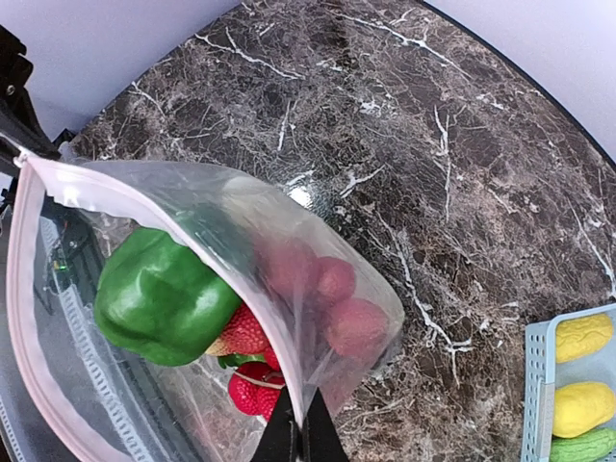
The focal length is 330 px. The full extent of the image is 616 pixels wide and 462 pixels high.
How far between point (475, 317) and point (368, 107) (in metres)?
0.31

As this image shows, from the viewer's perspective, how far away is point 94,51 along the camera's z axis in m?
0.49

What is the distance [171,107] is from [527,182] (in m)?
0.57

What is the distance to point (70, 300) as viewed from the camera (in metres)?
0.46

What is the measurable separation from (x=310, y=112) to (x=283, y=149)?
0.230ft

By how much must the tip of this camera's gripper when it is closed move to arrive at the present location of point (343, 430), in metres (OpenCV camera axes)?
(0.051, 0.178, 0.239)

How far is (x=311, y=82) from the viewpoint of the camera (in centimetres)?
46.7

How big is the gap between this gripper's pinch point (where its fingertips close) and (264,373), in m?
0.07

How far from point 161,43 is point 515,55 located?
2.211 feet

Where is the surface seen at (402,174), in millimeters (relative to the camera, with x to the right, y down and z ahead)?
(131, -72, 399)

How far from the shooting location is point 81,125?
1.997 feet

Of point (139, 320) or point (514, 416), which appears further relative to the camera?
point (514, 416)

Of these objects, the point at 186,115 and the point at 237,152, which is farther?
the point at 186,115

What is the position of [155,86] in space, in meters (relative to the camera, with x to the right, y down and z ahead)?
(-0.273, -0.277, 0.546)

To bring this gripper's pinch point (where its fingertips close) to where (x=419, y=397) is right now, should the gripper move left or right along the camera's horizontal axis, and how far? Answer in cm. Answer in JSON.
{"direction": "right", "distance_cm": 13.6}

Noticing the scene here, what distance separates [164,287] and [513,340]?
1.230 ft

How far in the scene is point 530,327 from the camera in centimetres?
29.9

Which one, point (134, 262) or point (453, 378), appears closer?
point (134, 262)

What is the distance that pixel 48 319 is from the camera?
1.512 ft

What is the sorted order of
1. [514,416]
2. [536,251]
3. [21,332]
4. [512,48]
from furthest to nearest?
[512,48] > [536,251] > [514,416] > [21,332]

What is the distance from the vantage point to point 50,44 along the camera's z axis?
418 millimetres

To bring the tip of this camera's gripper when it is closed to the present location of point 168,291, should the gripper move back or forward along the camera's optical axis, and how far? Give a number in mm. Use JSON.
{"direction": "forward", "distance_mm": 41}

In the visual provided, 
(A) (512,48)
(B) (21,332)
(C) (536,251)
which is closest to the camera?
(B) (21,332)

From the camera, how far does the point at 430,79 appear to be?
0.43 m

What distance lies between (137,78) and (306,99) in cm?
41.5

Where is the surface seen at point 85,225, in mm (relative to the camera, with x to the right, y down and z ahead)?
(-370, -11, 490)

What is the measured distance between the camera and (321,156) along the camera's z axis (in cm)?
42.9
